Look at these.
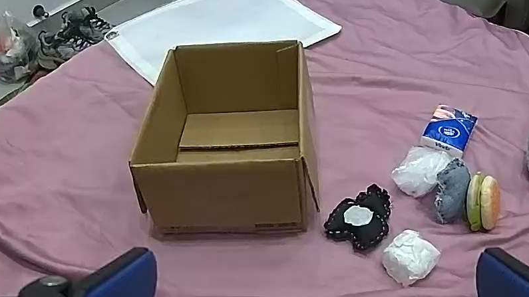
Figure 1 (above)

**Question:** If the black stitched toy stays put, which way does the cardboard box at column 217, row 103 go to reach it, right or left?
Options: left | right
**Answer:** right

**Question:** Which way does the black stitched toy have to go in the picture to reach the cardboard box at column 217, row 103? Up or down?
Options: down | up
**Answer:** up

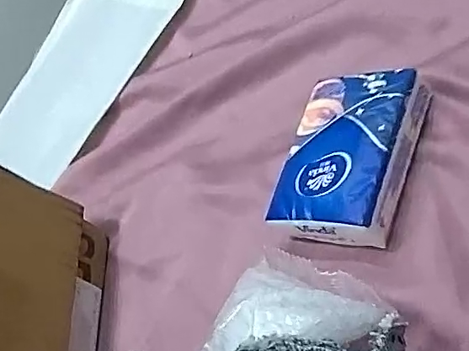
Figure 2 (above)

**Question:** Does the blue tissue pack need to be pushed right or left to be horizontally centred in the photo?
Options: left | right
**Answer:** left

